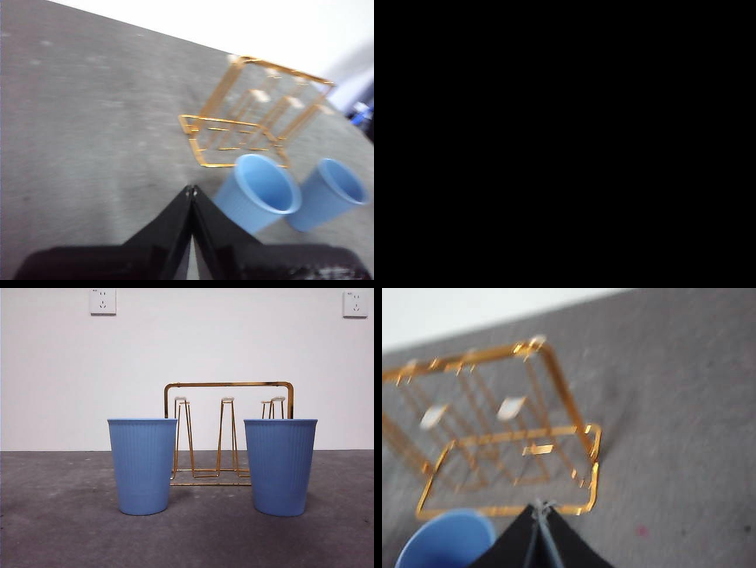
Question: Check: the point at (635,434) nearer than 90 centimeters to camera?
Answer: yes

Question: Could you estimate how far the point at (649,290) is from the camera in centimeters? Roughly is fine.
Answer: 70

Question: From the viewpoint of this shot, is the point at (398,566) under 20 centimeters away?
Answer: no

